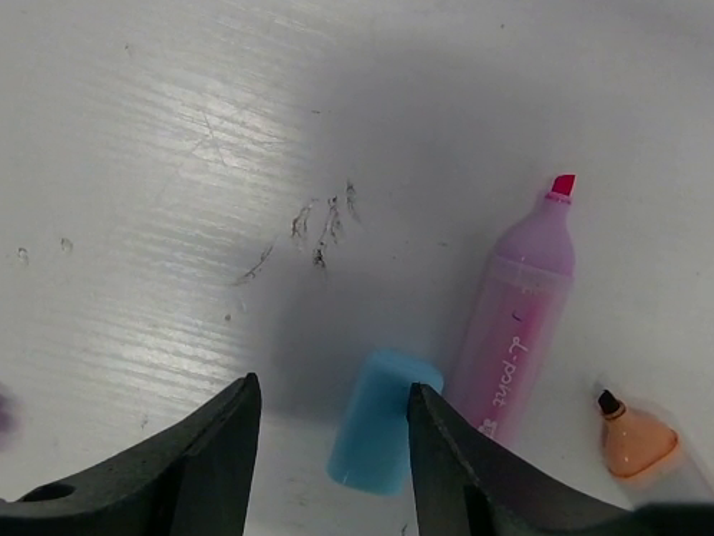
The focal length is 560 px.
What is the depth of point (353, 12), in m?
0.141
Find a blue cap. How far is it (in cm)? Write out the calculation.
Location: (380, 439)
Opposite edges: (358, 489), (410, 356)
Apparent size = √((410 − 358)² + (489 − 356)²) = 143 px
Actual size ≈ 4.2 cm
Depth = focal length × actual size ÷ apparent size = 560 × 4.2 ÷ 143 = 16.4 cm
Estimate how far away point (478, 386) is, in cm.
16.2
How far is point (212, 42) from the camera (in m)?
0.142
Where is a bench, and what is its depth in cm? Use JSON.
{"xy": [116, 152], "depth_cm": 14.9}
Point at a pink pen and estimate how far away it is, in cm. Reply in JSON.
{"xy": [516, 326], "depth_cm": 15.4}
